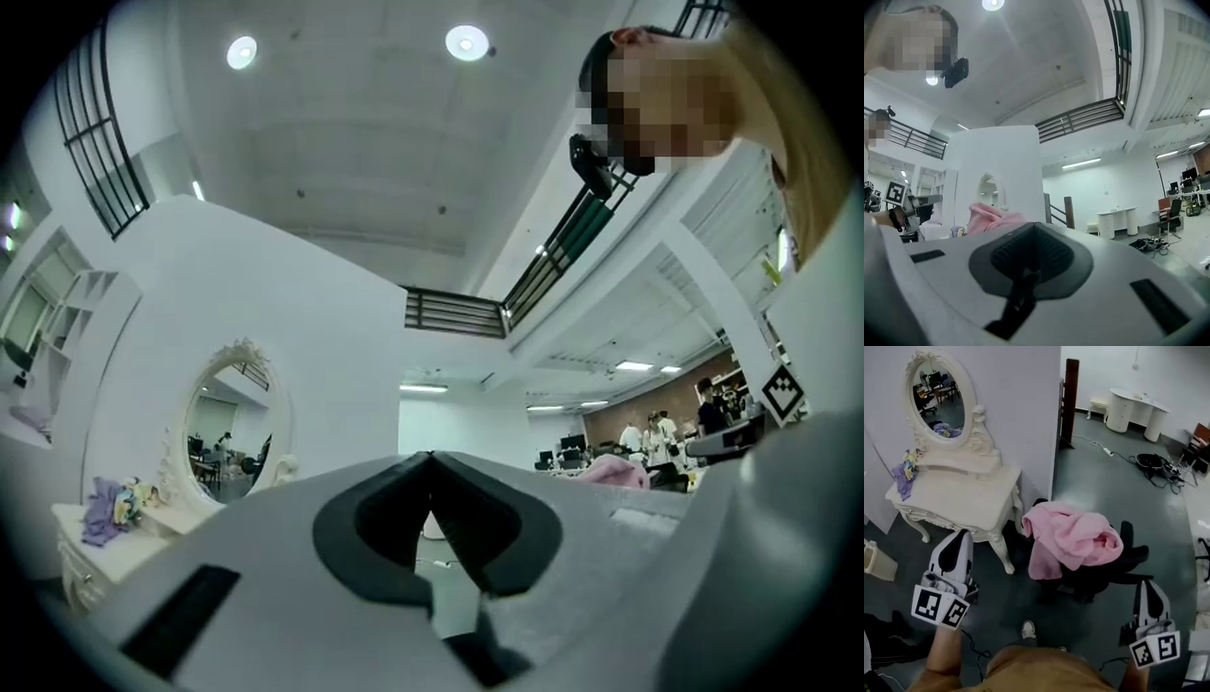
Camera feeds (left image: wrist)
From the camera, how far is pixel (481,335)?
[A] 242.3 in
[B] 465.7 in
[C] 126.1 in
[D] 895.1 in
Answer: [C] 126.1 in
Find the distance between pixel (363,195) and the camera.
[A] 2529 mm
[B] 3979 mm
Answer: [B] 3979 mm
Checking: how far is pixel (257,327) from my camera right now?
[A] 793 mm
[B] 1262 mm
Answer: [A] 793 mm
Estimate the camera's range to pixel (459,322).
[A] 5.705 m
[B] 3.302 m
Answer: [B] 3.302 m
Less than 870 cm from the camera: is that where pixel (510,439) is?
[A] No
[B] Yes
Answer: [B] Yes
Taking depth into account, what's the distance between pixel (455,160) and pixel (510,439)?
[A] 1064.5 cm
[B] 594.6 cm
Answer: [B] 594.6 cm
